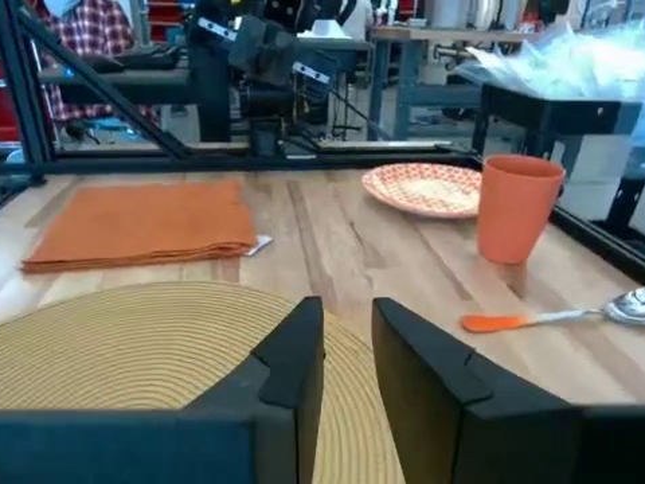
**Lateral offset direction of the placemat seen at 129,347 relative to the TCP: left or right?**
left

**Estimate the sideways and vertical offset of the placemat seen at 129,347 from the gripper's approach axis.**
151 mm left, then 138 mm down

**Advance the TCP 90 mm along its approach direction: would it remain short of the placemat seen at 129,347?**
Yes

